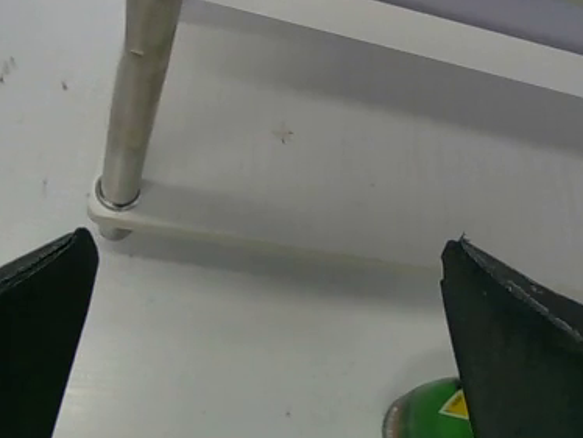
[INFO] foreground pick, point [493, 376] vs point [128, 225]: point [493, 376]
[INFO] foreground pick, point [56, 234] vs point [537, 77]: point [56, 234]
[INFO] foreground pick, point [148, 418] vs point [362, 300]: point [148, 418]
[INFO] 3D distance between point [493, 376] and point [537, 77] (cm): 63
[INFO] measured depth of point [10, 211] (cm): 45
